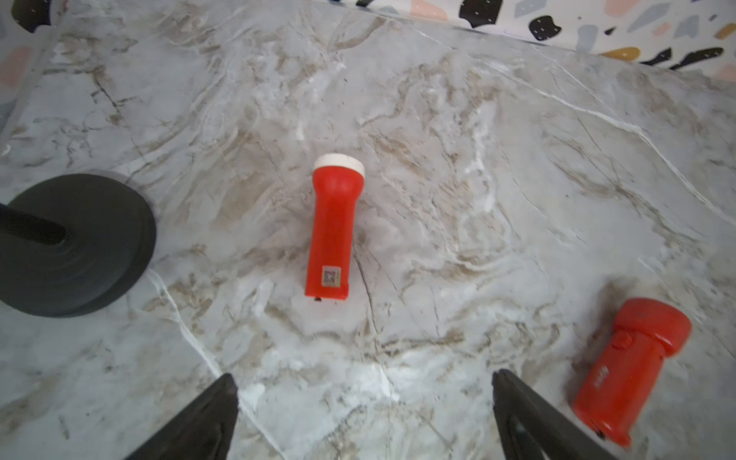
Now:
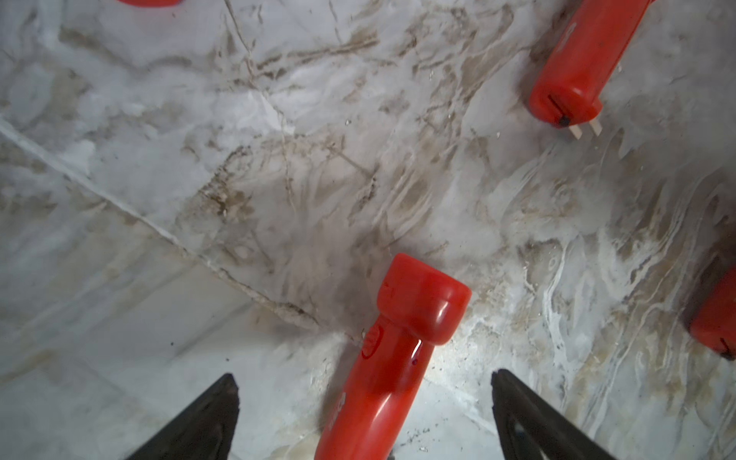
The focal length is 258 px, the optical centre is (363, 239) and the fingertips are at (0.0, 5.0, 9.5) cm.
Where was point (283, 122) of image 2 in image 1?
[392, 390]
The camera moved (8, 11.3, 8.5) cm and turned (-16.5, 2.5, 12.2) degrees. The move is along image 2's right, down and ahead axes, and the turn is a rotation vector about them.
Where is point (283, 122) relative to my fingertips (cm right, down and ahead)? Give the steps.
In image 1: (392, 390)
Lens distortion: small, but non-square pixels can throw off triangulation
Depth ≈ 15.7 cm
Right of the camera ≈ -4.9 cm
Down from the camera ≈ -6.7 cm
From the fingertips = (right, down, depth) − fingertips = (-4.9, -6.7, 15.7) − (0.0, 5.0, 9.5) = (-4.9, -11.7, 6.2) cm
Between the fingers? no
